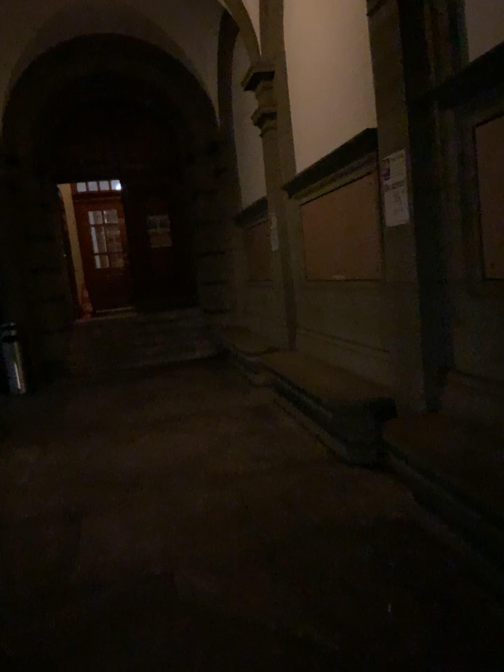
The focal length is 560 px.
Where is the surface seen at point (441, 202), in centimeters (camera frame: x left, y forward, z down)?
(-105, 310, -70)

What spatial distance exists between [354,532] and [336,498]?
440mm

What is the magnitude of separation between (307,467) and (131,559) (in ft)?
4.78

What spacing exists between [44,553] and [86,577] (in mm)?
451

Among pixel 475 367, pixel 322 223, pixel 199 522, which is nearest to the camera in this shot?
pixel 475 367

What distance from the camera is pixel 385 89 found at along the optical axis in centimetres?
328

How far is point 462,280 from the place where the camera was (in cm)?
304

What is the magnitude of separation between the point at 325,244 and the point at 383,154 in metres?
1.53

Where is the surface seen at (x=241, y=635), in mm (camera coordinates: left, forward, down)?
(37, 2217, 1211)

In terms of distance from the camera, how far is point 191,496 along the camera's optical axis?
3639 mm

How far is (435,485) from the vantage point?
8.60 feet

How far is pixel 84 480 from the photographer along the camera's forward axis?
4.18 m

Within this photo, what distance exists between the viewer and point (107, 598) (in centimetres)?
258

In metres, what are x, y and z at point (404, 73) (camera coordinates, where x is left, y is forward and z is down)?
(-0.86, 3.14, -1.43)

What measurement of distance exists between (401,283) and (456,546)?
164 centimetres

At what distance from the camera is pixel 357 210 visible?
4383 mm

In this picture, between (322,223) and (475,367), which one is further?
(322,223)

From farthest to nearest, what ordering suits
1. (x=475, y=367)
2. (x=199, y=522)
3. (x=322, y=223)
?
(x=322, y=223) > (x=199, y=522) > (x=475, y=367)

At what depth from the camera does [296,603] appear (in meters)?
2.38

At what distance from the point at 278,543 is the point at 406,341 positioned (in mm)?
1540

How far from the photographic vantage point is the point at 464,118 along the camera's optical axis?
282 centimetres
